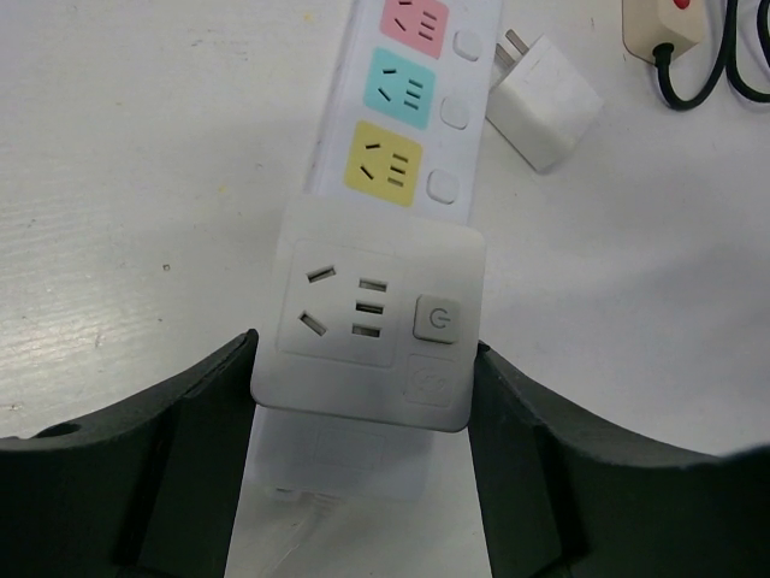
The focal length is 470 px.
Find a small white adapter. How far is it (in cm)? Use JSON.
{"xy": [544, 105], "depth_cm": 26.4}
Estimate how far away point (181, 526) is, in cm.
8.9
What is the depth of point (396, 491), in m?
0.207
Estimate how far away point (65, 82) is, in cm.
19.8
